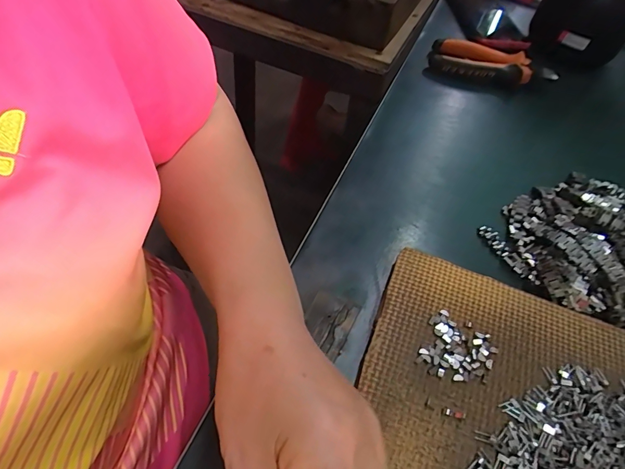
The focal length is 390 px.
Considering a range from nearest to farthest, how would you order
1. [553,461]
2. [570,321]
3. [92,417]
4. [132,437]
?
[92,417] < [553,461] < [132,437] < [570,321]

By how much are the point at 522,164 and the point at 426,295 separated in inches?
8.76

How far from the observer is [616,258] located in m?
0.302

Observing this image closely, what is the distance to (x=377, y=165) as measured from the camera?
0.375 m

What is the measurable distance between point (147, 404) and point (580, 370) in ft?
0.962

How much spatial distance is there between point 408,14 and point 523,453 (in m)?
0.508

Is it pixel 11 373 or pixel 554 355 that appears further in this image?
pixel 554 355

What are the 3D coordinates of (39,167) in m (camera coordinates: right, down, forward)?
(-0.103, -0.025, 0.148)

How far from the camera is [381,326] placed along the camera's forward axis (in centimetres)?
26.8

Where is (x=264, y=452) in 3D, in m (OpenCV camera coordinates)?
(-0.019, 0.087, 0.157)

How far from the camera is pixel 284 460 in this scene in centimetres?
15.3

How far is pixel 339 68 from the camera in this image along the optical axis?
20.53 inches

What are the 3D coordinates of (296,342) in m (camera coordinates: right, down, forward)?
(-0.008, 0.052, 0.189)

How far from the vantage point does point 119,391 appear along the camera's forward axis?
0.198 meters

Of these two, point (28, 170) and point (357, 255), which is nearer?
point (28, 170)

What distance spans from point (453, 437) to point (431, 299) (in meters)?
0.090

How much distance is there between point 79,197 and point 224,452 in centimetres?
12.5

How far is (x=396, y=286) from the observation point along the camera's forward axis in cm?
28.7

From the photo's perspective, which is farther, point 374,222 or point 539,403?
point 374,222

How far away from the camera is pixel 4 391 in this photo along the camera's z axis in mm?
141

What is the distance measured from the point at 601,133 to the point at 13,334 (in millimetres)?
605

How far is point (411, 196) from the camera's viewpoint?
1.164 ft

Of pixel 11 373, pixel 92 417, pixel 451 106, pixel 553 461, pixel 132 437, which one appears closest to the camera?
pixel 11 373
